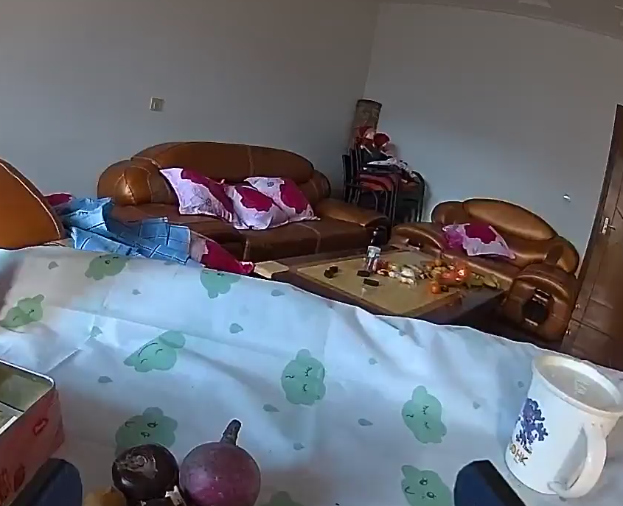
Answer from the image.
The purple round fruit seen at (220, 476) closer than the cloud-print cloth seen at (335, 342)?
yes
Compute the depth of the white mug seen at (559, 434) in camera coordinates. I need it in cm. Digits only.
30
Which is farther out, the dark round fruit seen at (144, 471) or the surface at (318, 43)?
surface at (318, 43)
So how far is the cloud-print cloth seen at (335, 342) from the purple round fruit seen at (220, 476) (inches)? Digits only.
9
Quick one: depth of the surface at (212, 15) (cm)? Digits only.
298
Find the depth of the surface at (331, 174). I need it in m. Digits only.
4.58
